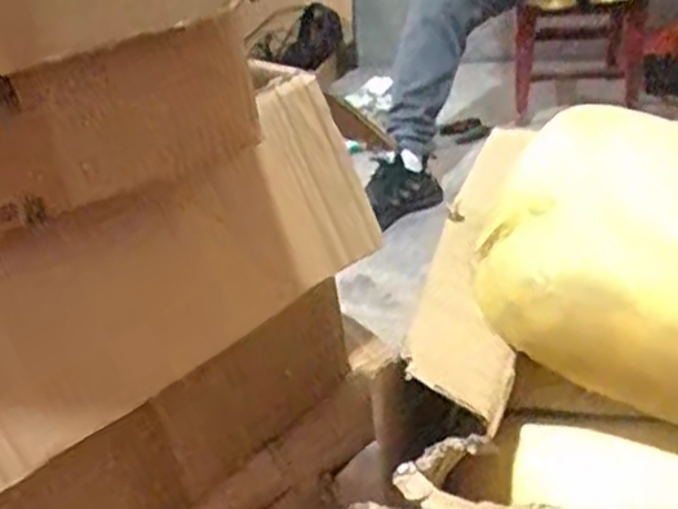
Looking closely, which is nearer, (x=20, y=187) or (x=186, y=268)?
(x=20, y=187)

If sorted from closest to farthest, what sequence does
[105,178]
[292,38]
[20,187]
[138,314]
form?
[20,187]
[105,178]
[138,314]
[292,38]

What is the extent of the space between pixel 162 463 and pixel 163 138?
27.4 cm

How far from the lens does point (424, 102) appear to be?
1701 millimetres

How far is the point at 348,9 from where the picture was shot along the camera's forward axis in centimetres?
239.8

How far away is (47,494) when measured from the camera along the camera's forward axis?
0.614 m

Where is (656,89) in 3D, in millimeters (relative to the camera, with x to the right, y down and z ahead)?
(758, -393, 1971)

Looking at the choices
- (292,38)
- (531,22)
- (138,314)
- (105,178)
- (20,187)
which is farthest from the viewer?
(292,38)

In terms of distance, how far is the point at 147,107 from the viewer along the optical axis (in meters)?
0.511

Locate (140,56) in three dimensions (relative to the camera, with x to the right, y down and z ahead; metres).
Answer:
(-0.112, -0.111, 0.474)

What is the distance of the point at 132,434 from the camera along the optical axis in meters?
0.643

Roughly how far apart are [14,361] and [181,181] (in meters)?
0.165

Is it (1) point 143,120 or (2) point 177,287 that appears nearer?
(1) point 143,120

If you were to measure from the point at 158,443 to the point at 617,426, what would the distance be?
38.7cm

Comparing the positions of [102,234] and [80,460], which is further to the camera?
[80,460]

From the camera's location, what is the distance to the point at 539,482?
684 millimetres

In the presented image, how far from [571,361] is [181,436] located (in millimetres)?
314

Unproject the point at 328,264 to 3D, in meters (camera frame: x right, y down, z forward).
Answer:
(-0.008, 0.008, 0.653)

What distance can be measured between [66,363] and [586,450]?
0.421 meters

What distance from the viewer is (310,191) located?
2.043 ft

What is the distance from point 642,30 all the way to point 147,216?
1575 mm

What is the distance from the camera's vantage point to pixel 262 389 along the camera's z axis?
27.61 inches

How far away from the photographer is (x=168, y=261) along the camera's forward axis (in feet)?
1.975
